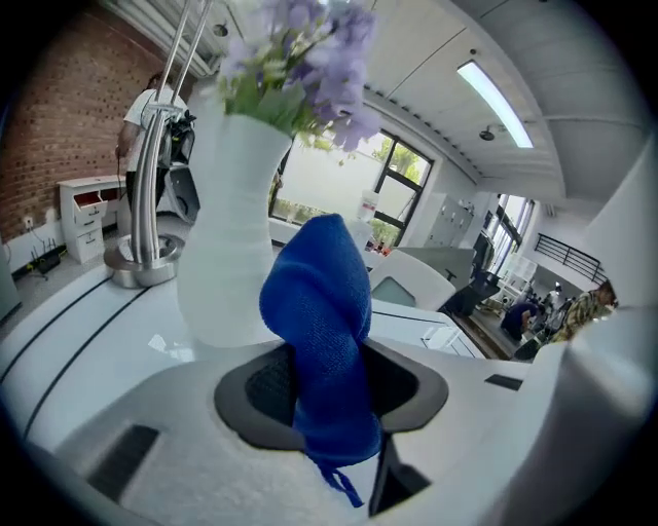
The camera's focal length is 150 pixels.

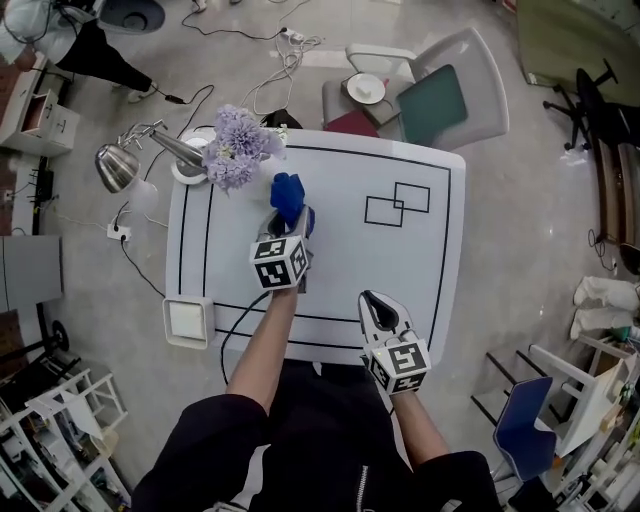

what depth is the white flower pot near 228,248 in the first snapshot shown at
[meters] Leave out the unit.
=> 0.110
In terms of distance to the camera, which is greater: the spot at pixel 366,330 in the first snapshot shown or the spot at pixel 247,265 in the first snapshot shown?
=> spot at pixel 247,265 in the first snapshot shown
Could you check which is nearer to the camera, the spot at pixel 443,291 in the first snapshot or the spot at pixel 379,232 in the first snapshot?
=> spot at pixel 443,291 in the first snapshot
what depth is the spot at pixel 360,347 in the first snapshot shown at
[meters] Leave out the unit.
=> 0.082
